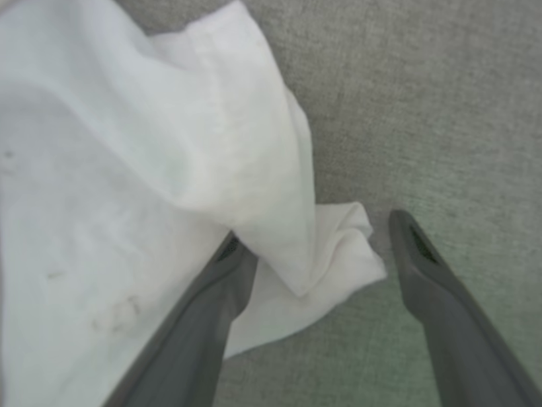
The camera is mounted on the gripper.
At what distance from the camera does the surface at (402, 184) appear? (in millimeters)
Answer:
99 millimeters
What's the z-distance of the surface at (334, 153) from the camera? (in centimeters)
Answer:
9.8 centimeters
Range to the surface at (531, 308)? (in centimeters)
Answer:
10.2 centimeters
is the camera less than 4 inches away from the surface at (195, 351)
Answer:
yes
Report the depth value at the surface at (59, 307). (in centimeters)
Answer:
9.9 centimeters
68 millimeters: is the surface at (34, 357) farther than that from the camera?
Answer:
yes
